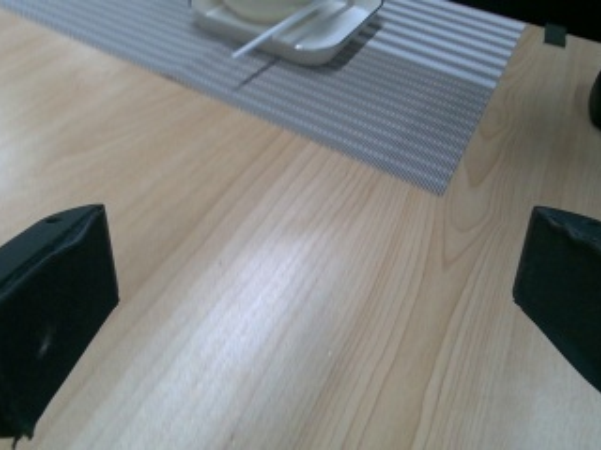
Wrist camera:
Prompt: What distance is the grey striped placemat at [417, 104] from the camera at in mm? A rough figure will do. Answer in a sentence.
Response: Its depth is about 322 millimeters.

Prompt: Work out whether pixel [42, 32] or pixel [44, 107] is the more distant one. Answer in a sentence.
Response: Pixel [42, 32] is the more distant one.

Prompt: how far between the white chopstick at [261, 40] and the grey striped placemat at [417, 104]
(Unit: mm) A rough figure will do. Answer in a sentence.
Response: They're about 132 millimeters apart.

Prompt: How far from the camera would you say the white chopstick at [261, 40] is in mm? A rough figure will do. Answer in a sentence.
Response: I'd estimate 319 millimeters.

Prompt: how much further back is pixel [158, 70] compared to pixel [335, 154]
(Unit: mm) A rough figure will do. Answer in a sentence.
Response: It's 44 millimeters farther away.

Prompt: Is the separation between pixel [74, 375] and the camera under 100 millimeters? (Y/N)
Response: N

